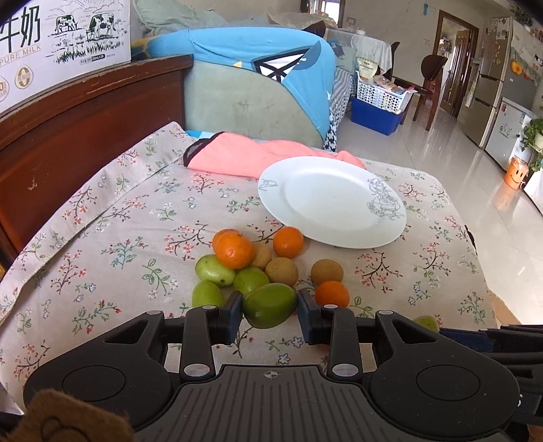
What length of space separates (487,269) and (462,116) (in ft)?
10.535

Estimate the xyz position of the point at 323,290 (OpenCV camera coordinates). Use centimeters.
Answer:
(4.2, 4.5, 20.2)

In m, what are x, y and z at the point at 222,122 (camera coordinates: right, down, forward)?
(-0.109, -0.248, 0.512)

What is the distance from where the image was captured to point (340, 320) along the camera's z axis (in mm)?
92

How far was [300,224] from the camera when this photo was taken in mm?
276

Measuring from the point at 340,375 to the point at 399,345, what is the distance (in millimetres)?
23

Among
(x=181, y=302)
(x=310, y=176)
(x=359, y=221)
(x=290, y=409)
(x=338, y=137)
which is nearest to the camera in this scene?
(x=290, y=409)

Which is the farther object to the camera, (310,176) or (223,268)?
(310,176)

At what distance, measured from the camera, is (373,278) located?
9.59 inches

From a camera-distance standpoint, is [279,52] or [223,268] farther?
[279,52]

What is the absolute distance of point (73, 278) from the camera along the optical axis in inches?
8.22

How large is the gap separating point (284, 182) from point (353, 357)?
11.86 inches

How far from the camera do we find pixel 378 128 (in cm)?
162.3

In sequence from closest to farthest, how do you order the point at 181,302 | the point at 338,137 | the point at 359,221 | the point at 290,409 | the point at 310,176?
the point at 290,409, the point at 181,302, the point at 359,221, the point at 310,176, the point at 338,137

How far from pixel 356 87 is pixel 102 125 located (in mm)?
1778

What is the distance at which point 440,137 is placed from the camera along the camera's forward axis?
198.6 cm

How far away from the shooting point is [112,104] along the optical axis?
0.291 m

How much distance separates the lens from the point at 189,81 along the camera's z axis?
46.3 cm

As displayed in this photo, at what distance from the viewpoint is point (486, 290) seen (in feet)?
0.795

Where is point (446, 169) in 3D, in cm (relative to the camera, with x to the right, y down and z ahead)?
(120.1, -45.5, 140.3)

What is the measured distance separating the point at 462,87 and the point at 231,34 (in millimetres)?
4844

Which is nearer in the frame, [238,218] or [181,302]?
[181,302]

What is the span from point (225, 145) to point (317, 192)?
163 millimetres
